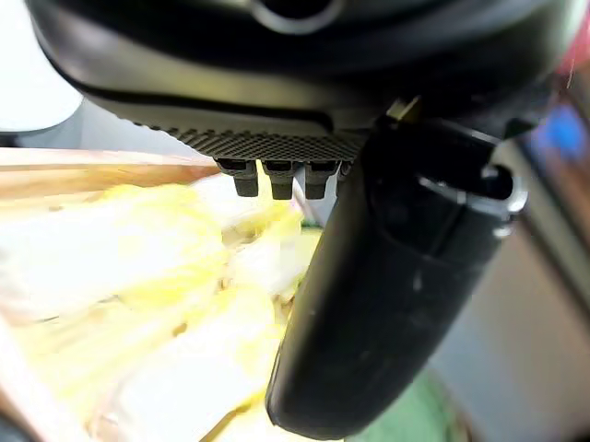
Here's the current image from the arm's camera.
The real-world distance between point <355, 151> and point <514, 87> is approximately 3.6 centimeters.
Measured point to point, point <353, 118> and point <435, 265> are 3.3 centimeters apart.
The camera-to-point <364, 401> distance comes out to 7.0 centimeters.
